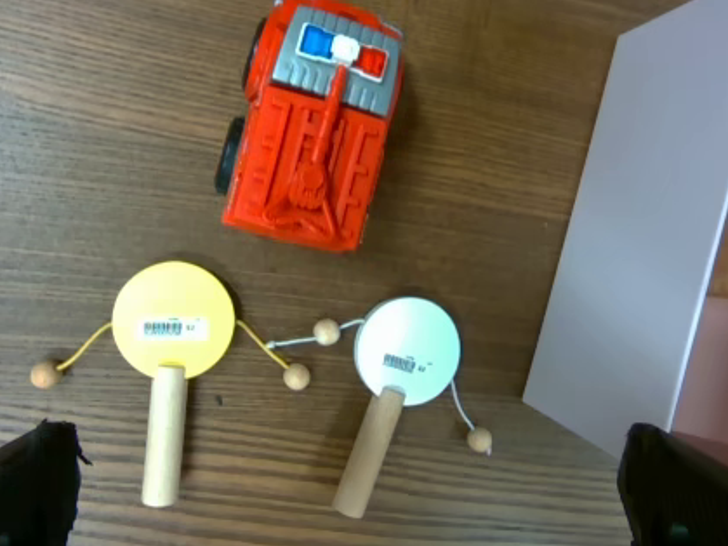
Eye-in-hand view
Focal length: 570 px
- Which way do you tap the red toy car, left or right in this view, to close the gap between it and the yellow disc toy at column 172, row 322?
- left
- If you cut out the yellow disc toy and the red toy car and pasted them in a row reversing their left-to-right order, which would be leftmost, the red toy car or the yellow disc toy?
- the red toy car
